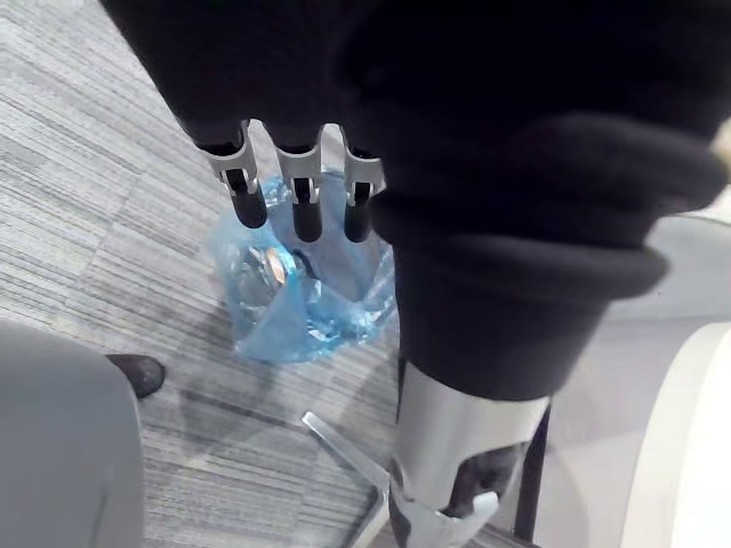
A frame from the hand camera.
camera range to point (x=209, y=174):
61 centimeters.
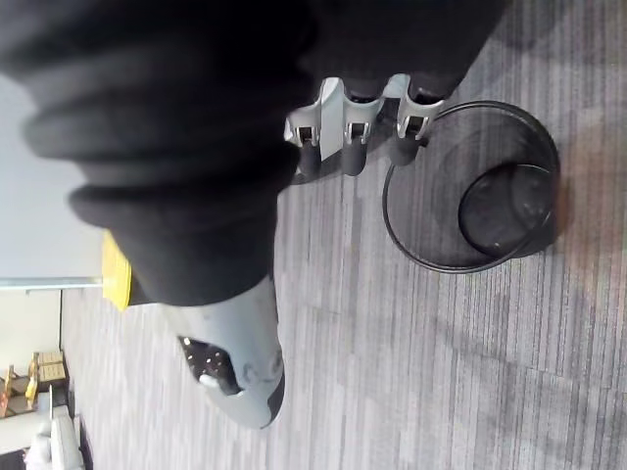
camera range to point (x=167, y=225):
5 centimeters.
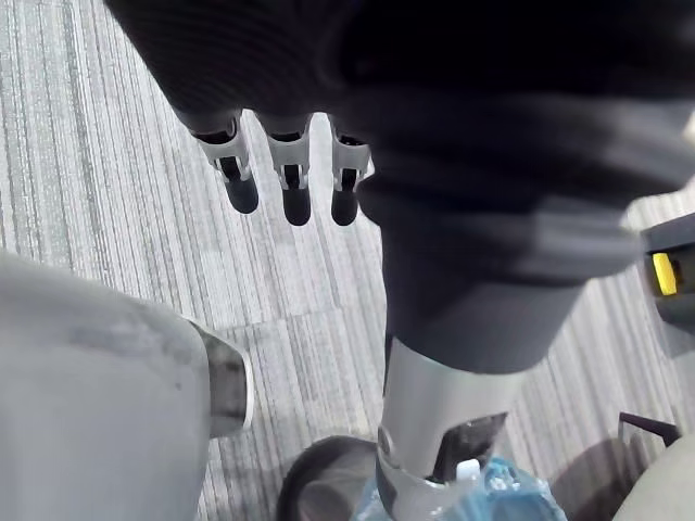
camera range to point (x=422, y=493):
10 centimeters.
